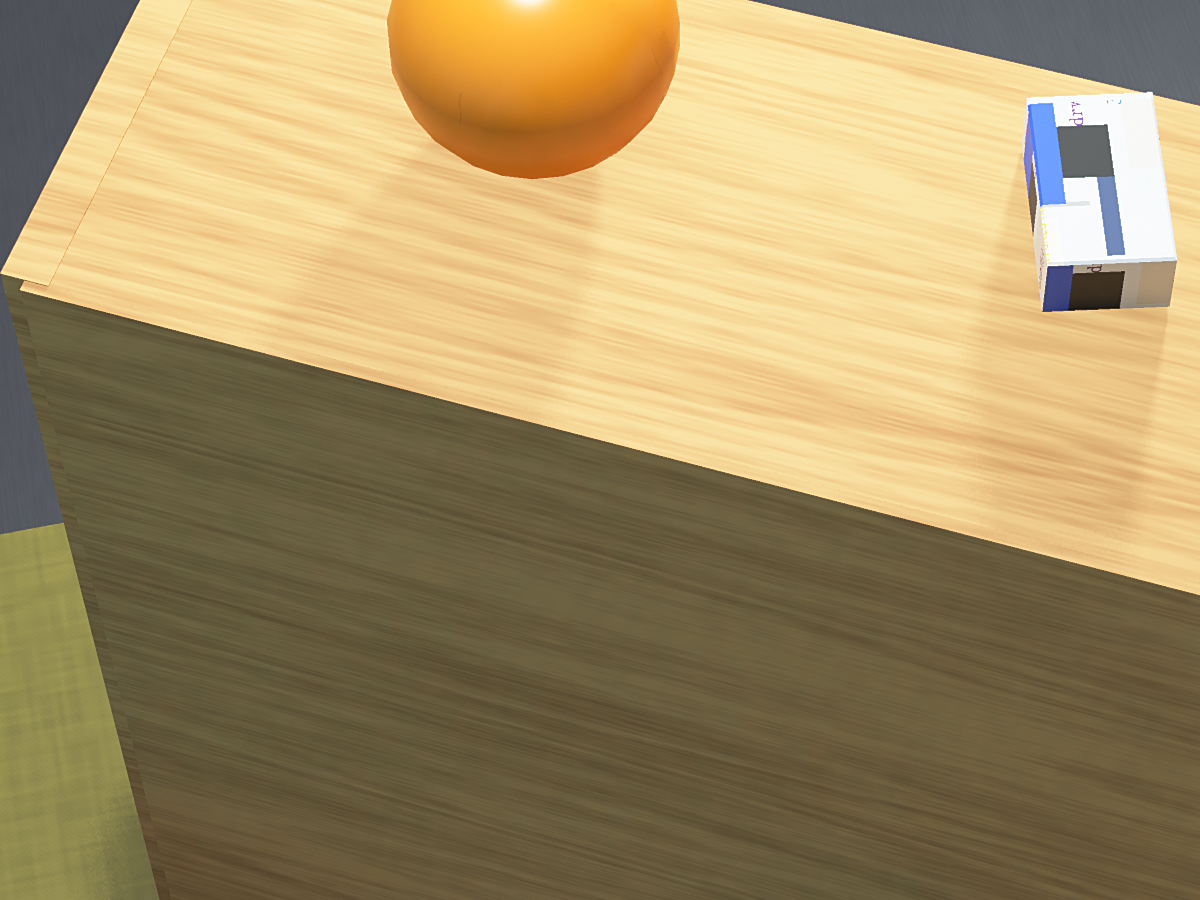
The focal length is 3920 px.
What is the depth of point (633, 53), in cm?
110.0
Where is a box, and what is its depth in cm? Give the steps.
Position in the image: (1098, 202)
Opposite edges: (1086, 95), (1112, 308)
Size in the image = √((1112 − 1086)² + (308 − 95)²) = 215 px
True size ≈ 6.5 cm
Distance = focal length × true size / size in the image = 3920 × 6.5 / 215 = 118.5 cm
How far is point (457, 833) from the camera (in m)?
1.325
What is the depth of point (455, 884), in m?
1.358
